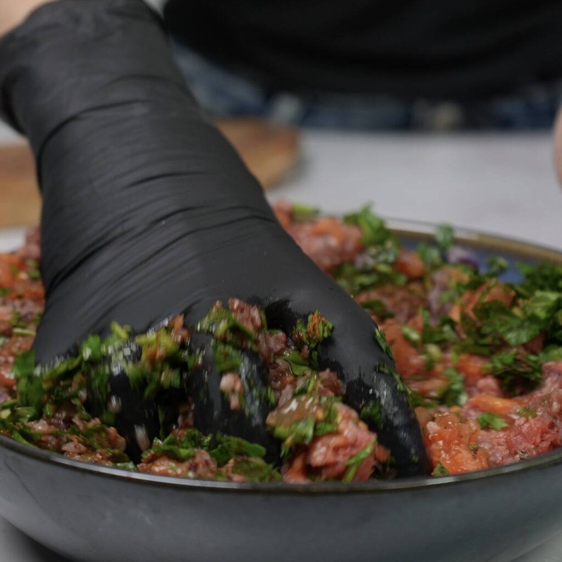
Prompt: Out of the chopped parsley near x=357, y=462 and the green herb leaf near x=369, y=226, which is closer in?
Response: the chopped parsley

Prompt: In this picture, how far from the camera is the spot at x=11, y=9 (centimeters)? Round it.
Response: about 56 centimeters

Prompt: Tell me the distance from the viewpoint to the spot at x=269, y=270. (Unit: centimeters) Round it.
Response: about 44 centimeters

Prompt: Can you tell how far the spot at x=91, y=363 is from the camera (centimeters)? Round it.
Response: about 42 centimeters

